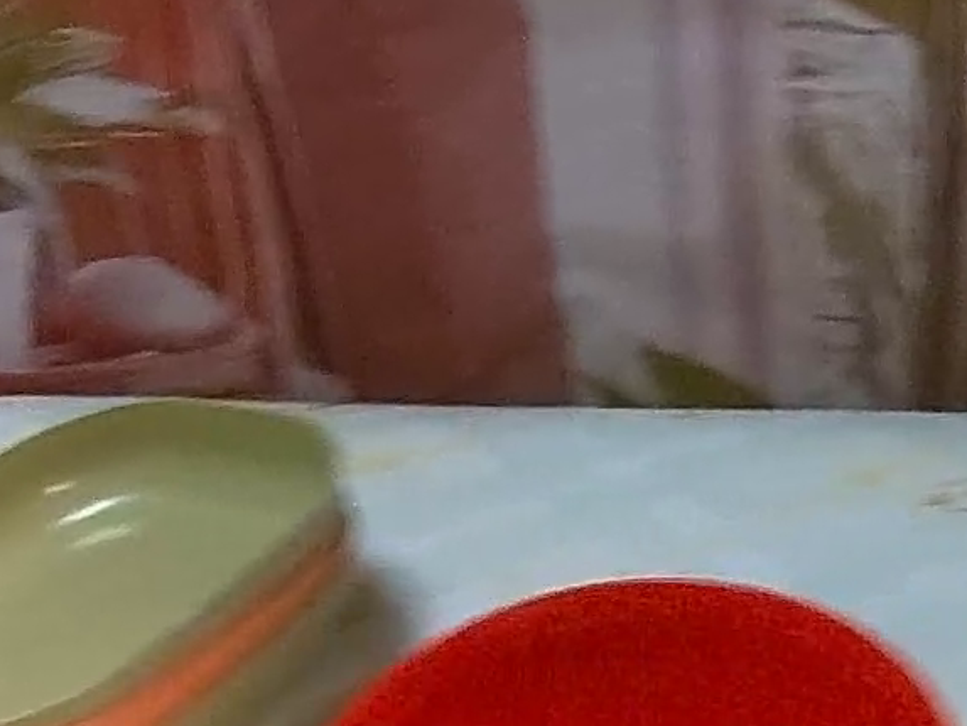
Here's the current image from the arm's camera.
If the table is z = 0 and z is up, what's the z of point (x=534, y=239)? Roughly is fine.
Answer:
3 centimetres
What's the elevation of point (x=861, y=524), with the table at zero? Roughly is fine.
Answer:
0 centimetres
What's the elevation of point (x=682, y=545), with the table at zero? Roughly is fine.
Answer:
0 centimetres
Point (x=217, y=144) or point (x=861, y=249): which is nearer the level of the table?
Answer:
Point (x=861, y=249)
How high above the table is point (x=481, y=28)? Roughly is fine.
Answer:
12 centimetres
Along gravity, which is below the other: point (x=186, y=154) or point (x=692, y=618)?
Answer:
Point (x=692, y=618)
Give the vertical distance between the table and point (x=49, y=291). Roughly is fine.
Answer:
2 centimetres
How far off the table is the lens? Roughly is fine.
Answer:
21 centimetres
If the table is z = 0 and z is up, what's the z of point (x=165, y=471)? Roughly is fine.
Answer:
3 centimetres
